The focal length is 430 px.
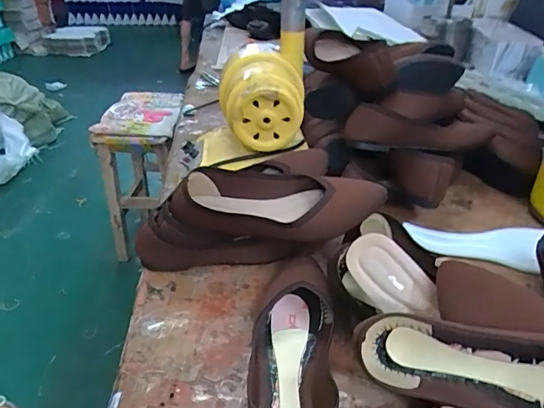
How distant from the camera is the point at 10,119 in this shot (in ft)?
7.49

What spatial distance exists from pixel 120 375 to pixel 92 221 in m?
1.60

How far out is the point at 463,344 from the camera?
0.33 meters

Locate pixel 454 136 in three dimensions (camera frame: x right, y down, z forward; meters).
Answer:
(0.267, -0.099, 0.631)

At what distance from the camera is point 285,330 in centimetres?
44.9

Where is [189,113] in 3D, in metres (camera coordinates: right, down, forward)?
(-0.193, -0.211, 1.008)

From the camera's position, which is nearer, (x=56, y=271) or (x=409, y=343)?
(x=409, y=343)

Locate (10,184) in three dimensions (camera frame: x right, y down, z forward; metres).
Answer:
(-1.244, -0.093, 2.070)

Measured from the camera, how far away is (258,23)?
5.128 ft

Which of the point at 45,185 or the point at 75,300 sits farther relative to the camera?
the point at 45,185

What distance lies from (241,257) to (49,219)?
65.28 inches

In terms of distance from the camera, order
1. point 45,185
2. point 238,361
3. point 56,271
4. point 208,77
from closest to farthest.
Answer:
point 238,361
point 208,77
point 56,271
point 45,185

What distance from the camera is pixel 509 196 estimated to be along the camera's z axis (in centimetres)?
69.3

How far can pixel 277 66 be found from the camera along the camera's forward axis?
2.007 feet

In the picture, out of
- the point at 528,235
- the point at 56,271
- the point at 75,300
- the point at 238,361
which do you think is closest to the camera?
the point at 238,361

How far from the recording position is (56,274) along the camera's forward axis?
161.8cm

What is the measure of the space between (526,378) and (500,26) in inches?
49.82

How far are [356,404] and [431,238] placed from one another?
26.8 centimetres

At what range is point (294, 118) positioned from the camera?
578mm

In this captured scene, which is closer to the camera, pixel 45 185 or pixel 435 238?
pixel 435 238

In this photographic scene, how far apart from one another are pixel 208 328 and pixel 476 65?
1038mm

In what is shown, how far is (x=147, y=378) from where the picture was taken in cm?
41.1

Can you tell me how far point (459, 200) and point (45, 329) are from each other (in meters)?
1.32
